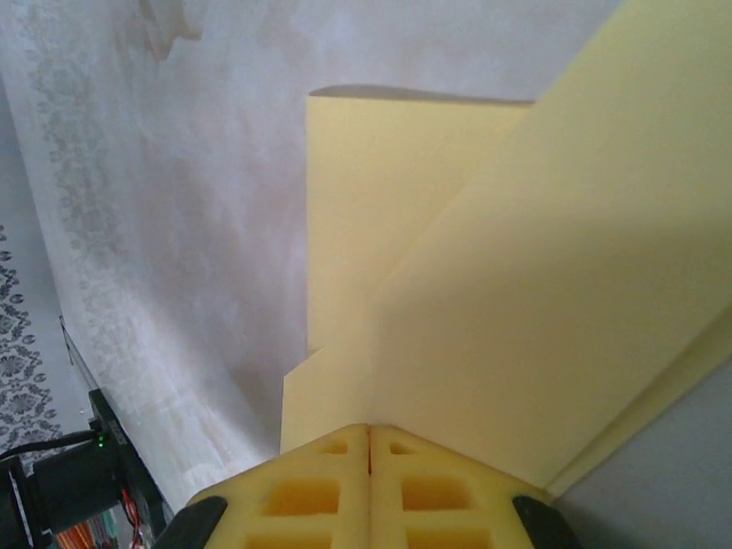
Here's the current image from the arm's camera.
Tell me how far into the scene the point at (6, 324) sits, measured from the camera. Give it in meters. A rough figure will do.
0.58 m.

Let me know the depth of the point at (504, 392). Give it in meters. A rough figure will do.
0.07 m.

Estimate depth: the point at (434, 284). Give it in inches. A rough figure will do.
3 in.

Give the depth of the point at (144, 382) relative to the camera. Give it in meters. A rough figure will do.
0.27 m.

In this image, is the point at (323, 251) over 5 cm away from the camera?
Yes.

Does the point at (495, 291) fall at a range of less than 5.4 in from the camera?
Yes.

